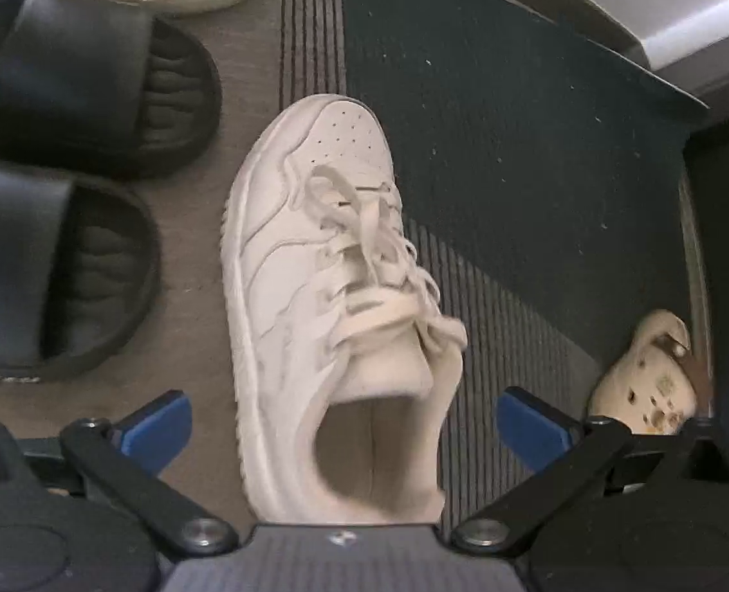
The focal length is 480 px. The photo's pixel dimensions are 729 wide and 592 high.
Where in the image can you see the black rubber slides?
(16, 191)

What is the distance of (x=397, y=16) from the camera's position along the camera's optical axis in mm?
453

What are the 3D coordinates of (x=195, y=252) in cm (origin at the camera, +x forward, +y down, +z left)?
(30.9, -2.9, 11.4)

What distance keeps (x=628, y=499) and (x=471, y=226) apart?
0.396m

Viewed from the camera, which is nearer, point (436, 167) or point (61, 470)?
point (61, 470)

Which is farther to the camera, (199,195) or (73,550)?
(199,195)

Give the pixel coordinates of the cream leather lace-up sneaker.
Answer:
(331, 301)

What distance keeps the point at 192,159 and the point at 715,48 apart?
0.717 meters

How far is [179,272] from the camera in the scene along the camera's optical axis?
0.302 meters

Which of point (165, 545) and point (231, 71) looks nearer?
point (165, 545)

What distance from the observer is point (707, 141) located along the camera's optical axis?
2.145ft

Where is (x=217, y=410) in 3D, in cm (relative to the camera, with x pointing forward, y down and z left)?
(29.6, 7.5, 9.5)

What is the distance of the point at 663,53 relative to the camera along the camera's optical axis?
1.858 feet

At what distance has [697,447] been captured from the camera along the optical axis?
0.074m

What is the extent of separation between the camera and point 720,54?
48.8 cm

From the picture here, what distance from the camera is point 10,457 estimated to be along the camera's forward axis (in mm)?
66

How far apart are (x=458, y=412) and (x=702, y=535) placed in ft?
1.155

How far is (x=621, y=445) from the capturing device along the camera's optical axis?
3.14 inches

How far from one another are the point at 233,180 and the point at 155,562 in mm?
313

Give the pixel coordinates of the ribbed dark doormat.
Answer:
(498,140)
